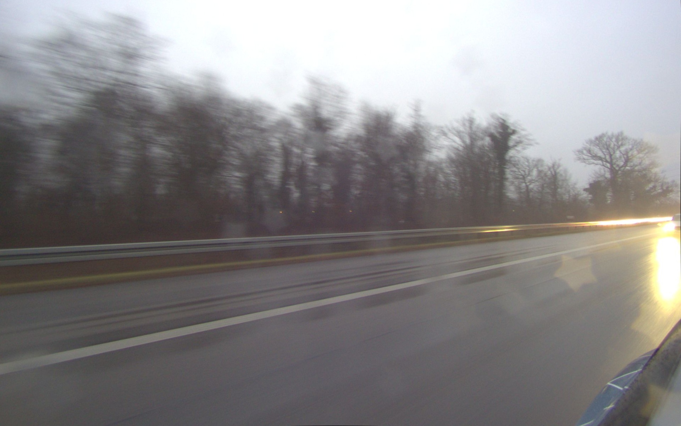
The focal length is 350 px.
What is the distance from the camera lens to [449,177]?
5583cm

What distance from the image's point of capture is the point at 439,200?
52607mm

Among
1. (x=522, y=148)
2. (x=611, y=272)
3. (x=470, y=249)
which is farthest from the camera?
(x=522, y=148)

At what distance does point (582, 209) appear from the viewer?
70.3 m

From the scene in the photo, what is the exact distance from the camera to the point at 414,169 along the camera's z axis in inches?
1791

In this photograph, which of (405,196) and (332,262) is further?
(405,196)

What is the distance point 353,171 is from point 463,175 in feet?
79.0

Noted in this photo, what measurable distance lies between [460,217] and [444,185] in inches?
727

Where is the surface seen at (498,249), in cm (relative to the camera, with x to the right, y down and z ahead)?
(642, 152, 1395)

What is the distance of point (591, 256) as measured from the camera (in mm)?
11736

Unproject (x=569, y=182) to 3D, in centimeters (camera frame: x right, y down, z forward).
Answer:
(4498, -488, 6791)

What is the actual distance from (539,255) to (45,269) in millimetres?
16682

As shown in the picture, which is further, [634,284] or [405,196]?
[405,196]

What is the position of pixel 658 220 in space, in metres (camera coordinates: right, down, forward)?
(50.73, 1.73, 55.36)

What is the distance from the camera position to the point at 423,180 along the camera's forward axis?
144ft

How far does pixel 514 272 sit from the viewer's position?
8509mm

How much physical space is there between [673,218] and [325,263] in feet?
92.0

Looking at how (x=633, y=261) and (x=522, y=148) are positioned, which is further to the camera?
(x=522, y=148)

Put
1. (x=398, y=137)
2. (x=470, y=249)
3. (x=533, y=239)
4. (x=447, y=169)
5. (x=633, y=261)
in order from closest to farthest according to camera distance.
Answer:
(x=633, y=261) → (x=470, y=249) → (x=533, y=239) → (x=398, y=137) → (x=447, y=169)

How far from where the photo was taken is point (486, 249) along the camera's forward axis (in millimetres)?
13875

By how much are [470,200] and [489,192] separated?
321cm

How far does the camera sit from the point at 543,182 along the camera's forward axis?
74.7 m

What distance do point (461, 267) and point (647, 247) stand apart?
11237 millimetres
